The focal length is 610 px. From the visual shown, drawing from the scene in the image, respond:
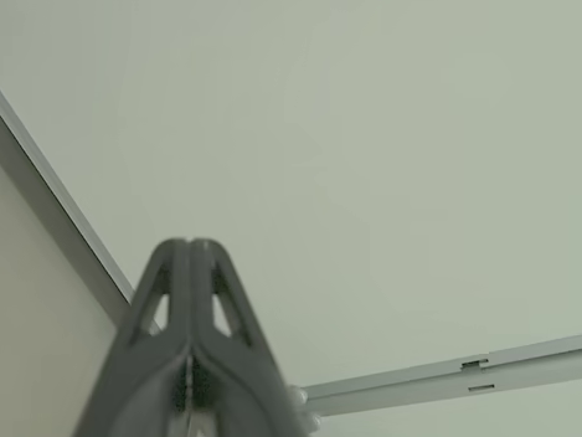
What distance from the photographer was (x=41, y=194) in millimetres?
810

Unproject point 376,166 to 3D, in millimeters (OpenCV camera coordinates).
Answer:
(94, -58, 711)

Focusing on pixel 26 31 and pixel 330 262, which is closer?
pixel 26 31

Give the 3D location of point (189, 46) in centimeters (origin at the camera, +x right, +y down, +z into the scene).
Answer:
(-10.6, -18.2, 63.1)

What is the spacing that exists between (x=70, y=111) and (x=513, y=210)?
0.517 metres

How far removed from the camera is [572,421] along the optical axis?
94.3cm

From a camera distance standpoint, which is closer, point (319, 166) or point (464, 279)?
point (319, 166)

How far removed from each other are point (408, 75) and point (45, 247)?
1.652 feet

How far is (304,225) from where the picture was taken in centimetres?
75.9

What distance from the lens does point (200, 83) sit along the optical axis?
0.654m

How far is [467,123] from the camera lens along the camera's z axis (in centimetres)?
67.8

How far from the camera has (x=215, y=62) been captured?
0.641 m

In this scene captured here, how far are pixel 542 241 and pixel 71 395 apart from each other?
0.605 meters

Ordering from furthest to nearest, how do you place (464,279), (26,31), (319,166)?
1. (464,279)
2. (319,166)
3. (26,31)

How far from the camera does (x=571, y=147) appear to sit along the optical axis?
2.264 ft

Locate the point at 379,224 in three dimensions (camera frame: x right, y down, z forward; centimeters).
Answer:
(10.3, 0.6, 75.6)

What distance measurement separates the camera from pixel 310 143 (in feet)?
2.276

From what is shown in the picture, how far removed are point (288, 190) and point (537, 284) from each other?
1.079ft

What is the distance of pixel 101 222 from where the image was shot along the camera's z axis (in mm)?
765

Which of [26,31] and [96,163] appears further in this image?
[96,163]

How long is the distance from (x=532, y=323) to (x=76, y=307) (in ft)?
1.979

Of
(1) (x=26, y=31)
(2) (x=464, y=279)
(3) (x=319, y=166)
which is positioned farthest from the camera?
(2) (x=464, y=279)

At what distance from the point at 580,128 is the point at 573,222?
0.399ft
